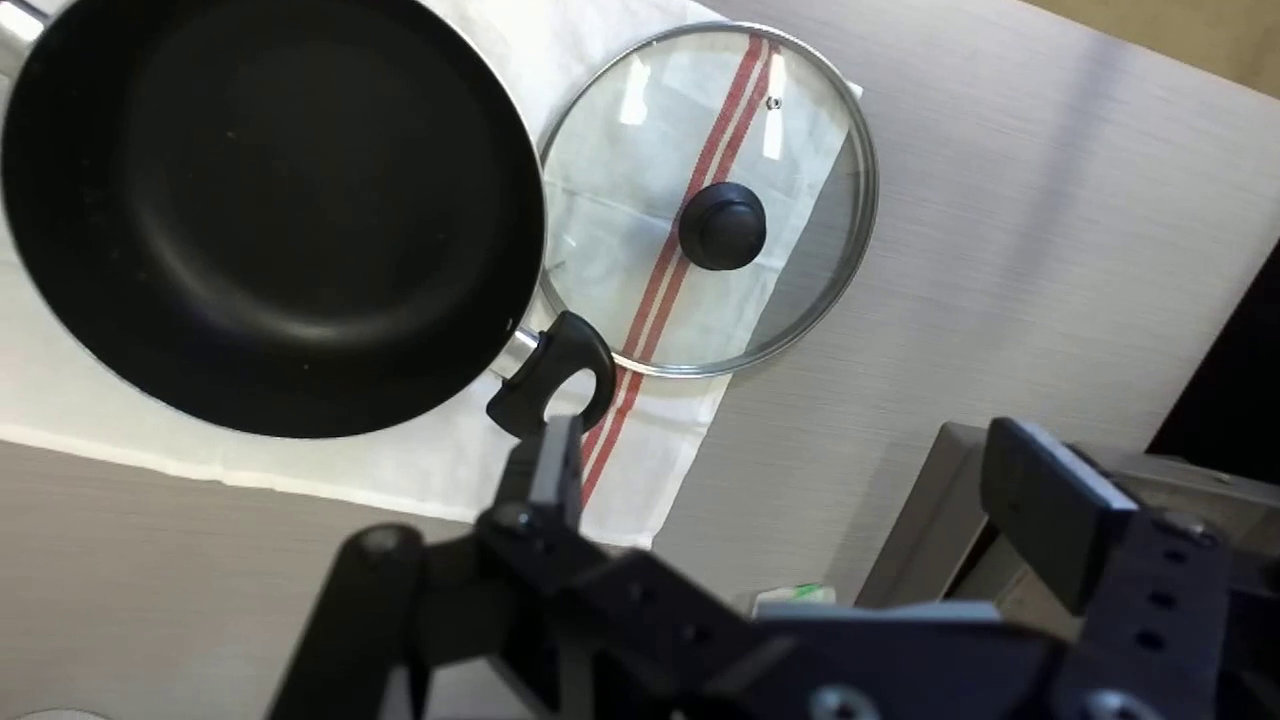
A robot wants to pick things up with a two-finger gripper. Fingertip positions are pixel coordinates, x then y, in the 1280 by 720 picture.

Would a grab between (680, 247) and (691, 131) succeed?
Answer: No

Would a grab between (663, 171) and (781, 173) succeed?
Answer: No

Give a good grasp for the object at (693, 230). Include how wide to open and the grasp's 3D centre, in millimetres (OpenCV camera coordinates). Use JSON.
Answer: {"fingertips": [[679, 271], [756, 174]], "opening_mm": 80, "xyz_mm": [52, -90, 487]}

